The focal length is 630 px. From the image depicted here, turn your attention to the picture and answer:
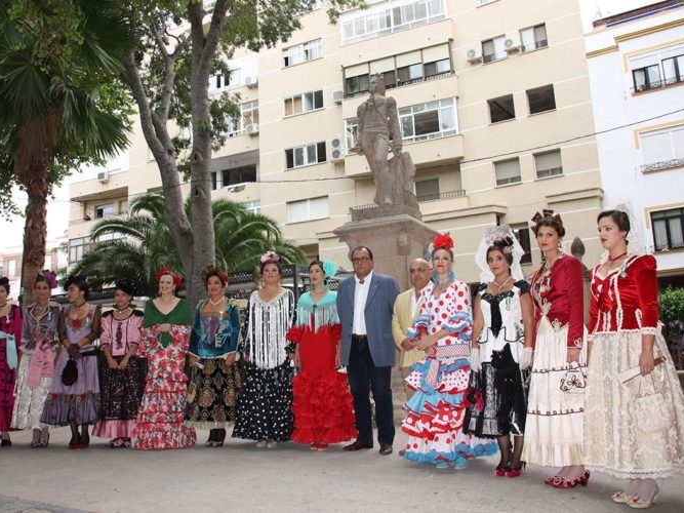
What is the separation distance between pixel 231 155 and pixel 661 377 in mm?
30754

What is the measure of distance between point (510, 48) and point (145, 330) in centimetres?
2285

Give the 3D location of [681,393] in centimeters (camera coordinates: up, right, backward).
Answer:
(-88, 217, -404)

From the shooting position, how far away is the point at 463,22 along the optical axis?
88.8ft

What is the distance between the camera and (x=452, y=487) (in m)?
4.46

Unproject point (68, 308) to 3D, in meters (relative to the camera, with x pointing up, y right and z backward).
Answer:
(-0.61, -3.24, -7.38)

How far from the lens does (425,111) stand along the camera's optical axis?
27.2m

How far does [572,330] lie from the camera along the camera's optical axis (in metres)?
4.40

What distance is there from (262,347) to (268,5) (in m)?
11.6

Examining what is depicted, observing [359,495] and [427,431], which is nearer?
[359,495]

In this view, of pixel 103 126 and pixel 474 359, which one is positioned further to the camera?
pixel 103 126

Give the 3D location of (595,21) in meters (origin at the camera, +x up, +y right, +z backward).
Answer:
(9.36, 10.07, -25.06)

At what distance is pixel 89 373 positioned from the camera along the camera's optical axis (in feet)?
23.2

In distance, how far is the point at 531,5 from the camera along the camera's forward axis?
1010 inches

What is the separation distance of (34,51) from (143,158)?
28.9m

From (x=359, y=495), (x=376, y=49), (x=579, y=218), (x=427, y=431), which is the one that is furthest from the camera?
(x=376, y=49)

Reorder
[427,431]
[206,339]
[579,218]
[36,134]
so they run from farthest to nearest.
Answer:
[579,218]
[36,134]
[206,339]
[427,431]

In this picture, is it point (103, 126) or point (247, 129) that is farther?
point (247, 129)

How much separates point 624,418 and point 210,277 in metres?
4.38

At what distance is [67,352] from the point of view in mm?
7117

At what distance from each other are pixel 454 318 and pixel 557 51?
75.1 feet

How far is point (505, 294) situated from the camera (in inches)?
194

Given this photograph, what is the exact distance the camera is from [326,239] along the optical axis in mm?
28462
